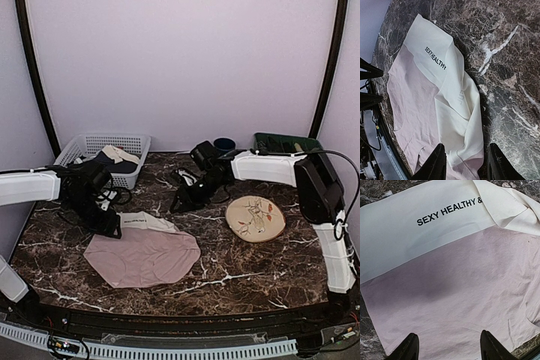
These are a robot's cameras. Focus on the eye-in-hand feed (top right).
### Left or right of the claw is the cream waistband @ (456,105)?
left

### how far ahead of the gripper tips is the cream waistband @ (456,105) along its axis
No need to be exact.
3 inches

